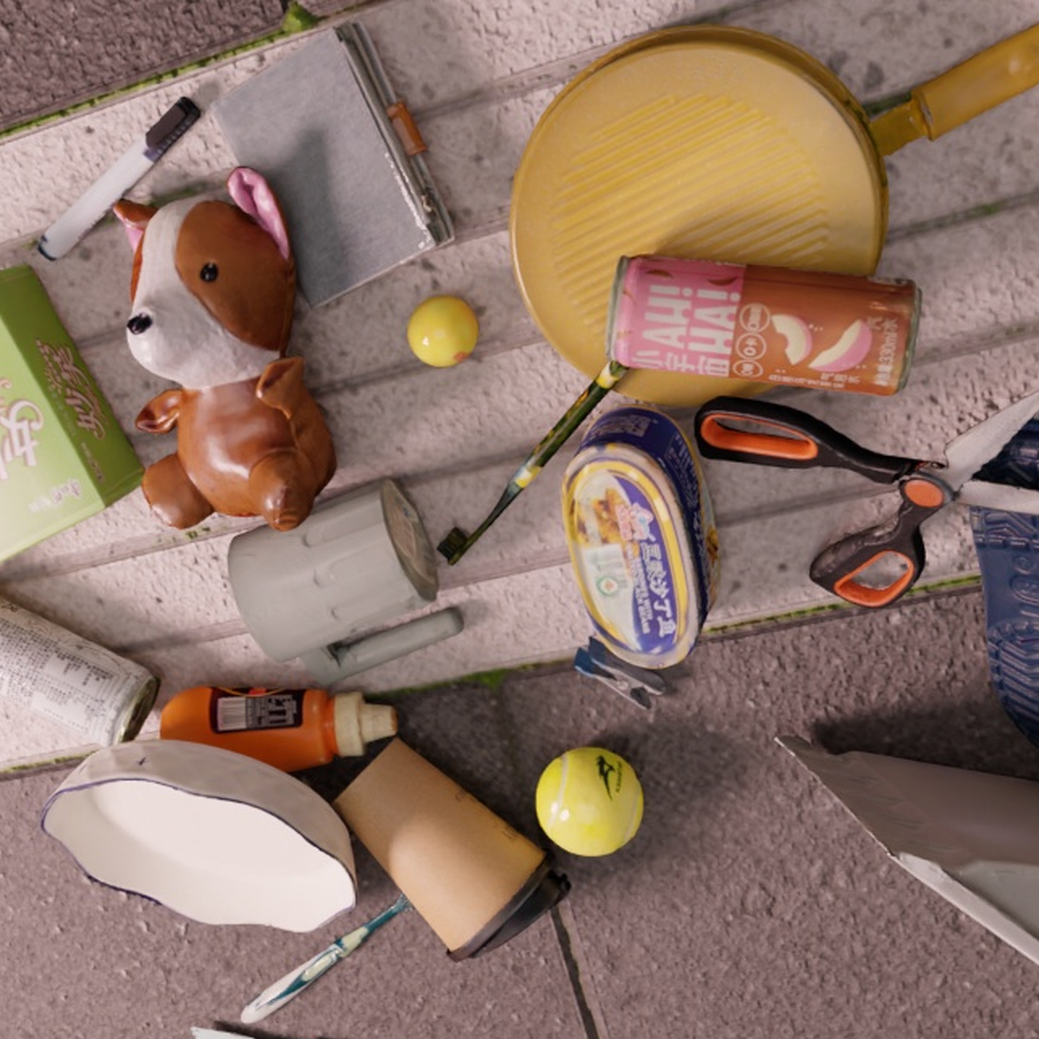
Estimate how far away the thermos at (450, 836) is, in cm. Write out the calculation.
Edge pixels: (377, 753), (520, 931)
Actual size parallel to the image plane ≈ 14.4 cm
Apparent size = √((520 - 377)² + (931 - 753)²) = 228 px
Focal length ≈ 1480 px
Distance = focal length × actual size / apparent size = 1480 × 14.4 / 228 = 93.5 cm
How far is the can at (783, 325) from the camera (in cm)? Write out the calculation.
Edge pixels: (609, 309), (914, 341)
Actual size parallel to the image plane ≈ 15.4 cm
Apparent size = √((914 - 609)² + (341 - 309)²) = 307 px
Distance = focal length × actual size / apparent size = 1480 × 15.4 / 307 = 74.2 cm
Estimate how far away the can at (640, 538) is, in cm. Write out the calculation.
Edge pixels: (619, 407), (663, 668)
Actual size parallel to the image plane ≈ 14.9 cm
Apparent size = √((663 - 619)² + (668 - 407)²) = 265 px
Distance = focal length × actual size / apparent size = 1480 × 14.9 / 265 = 83.2 cm
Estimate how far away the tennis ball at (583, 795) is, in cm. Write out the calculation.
Edge pixels: (589, 746), (589, 857)
Actual size parallel to the image plane ≈ 6.8 cm
Apparent size = 857 - 746 = 111 px
Distance = focal length × actual size / apparent size = 1480 × 6.8 / 111 = 90.7 cm
